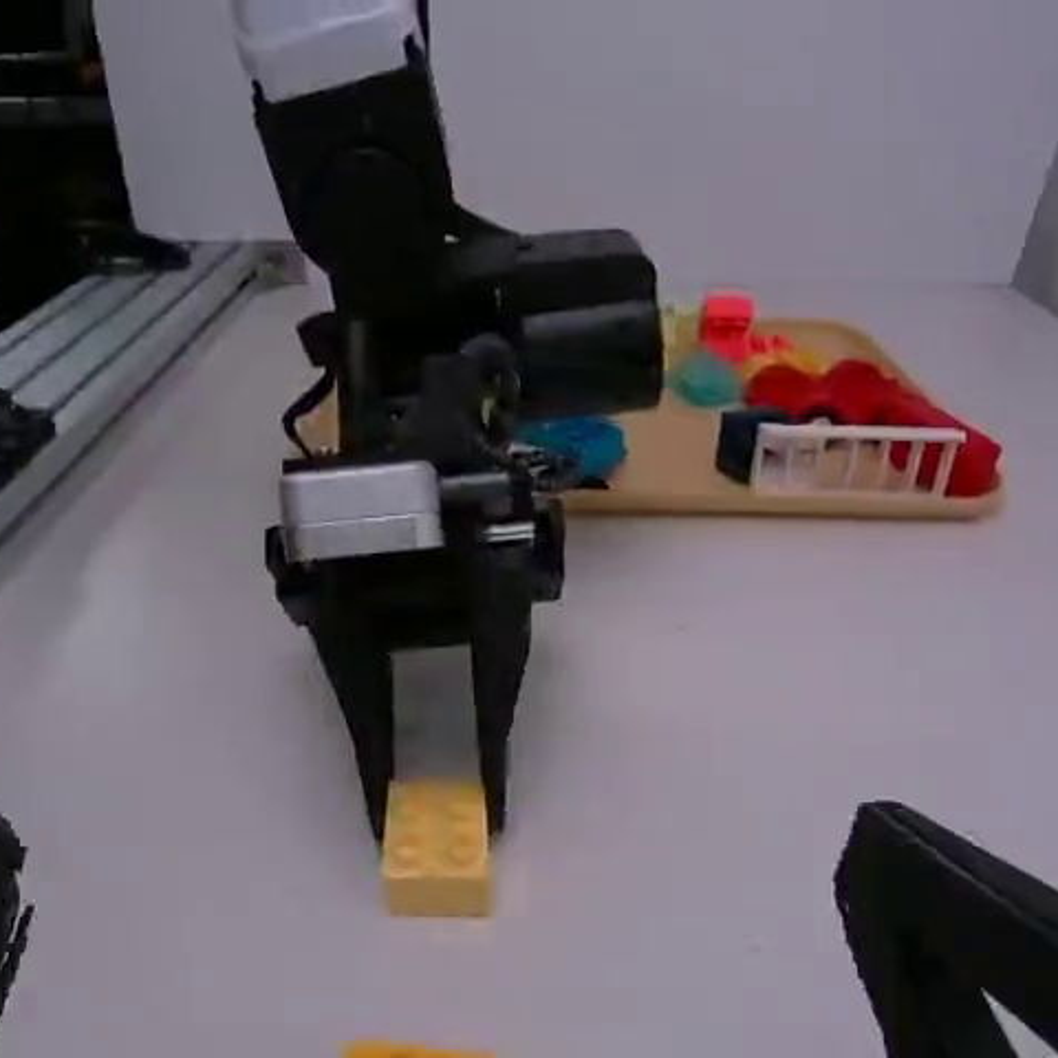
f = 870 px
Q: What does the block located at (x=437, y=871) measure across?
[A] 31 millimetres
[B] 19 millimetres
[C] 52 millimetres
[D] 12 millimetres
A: A
